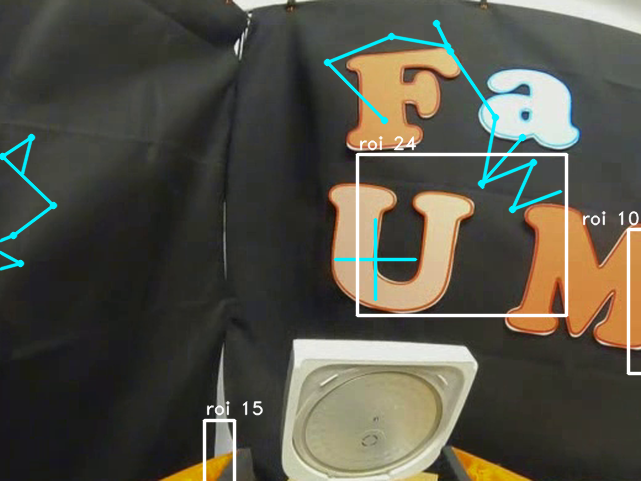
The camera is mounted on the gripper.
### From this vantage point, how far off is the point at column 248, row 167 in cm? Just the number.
93.2

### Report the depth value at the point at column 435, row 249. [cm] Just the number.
75.1

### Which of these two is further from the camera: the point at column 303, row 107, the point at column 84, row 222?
point at column 303, row 107

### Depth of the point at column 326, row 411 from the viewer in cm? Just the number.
32.5

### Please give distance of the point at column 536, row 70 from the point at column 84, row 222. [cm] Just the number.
94.6

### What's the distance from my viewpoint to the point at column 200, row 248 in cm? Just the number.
90.3

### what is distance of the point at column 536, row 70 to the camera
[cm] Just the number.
69.8

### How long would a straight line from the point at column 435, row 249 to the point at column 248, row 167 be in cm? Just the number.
49.2

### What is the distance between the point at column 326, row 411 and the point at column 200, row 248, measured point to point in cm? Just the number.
66.5

